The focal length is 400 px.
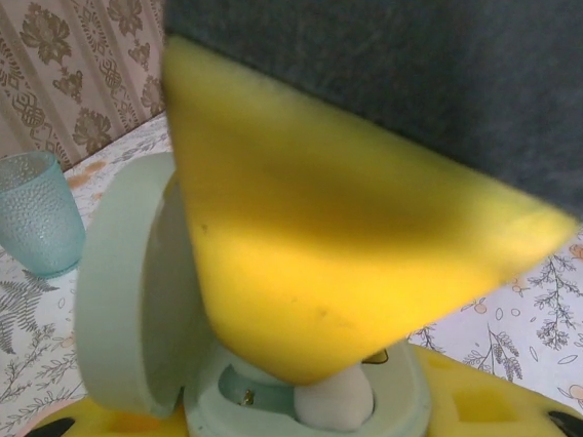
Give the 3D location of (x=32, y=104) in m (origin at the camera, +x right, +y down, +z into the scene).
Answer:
(-0.336, -0.148, 0.525)

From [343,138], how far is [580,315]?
30.9 cm

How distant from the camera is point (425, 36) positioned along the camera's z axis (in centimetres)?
2.8

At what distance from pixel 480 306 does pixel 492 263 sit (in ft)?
0.94

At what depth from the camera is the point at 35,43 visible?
1.698 feet

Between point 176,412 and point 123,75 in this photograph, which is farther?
point 123,75

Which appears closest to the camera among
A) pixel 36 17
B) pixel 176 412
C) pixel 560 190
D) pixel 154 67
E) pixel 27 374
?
pixel 560 190

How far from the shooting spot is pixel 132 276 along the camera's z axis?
4.5cm

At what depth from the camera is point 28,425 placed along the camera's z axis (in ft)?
0.84

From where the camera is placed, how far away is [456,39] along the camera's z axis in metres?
0.03

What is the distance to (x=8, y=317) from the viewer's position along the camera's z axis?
339mm

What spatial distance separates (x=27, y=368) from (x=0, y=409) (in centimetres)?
3.0

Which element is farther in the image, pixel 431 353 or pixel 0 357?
pixel 0 357

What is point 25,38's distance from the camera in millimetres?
507

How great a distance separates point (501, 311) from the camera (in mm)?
274

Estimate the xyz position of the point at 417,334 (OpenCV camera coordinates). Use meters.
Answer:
(0.086, 0.080, 0.270)
